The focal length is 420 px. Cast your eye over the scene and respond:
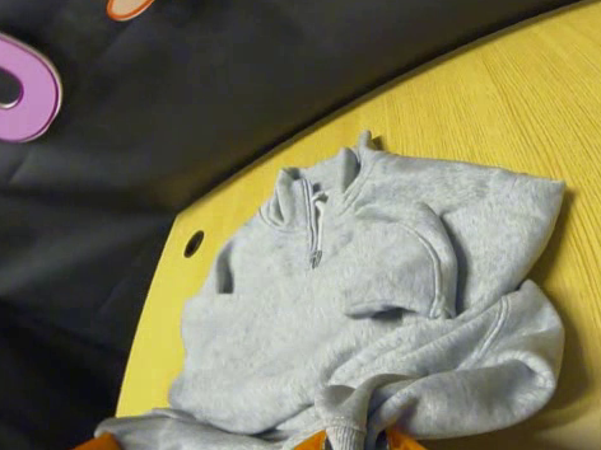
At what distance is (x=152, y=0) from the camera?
405mm

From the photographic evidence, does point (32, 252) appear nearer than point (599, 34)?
No

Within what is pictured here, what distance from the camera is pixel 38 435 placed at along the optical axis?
0.75 metres

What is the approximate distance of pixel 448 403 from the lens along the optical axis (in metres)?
0.14

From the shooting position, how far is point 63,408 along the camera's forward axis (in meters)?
0.87

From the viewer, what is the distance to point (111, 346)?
3.118 ft

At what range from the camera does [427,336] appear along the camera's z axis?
8.76 inches

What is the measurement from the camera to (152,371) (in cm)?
55.2

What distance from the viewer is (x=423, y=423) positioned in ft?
0.44

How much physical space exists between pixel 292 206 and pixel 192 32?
0.28m

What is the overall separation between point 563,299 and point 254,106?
1.519 ft

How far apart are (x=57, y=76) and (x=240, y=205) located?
364 millimetres

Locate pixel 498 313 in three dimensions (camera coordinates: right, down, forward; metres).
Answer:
(0.110, 0.055, 0.205)

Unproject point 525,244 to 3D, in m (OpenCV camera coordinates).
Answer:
(0.139, 0.011, 0.228)

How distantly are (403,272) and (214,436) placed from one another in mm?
209

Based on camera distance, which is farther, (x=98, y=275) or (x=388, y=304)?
(x=98, y=275)

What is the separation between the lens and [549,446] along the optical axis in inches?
6.49

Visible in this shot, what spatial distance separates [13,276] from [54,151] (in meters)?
0.36

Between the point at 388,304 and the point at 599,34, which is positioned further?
the point at 599,34

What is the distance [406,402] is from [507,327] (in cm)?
9.9

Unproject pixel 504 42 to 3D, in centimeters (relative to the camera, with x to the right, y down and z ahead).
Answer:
(24.8, -27.6, 43.1)

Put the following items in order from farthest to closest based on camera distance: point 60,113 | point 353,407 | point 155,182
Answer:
point 155,182 > point 60,113 > point 353,407

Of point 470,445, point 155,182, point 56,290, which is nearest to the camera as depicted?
point 470,445
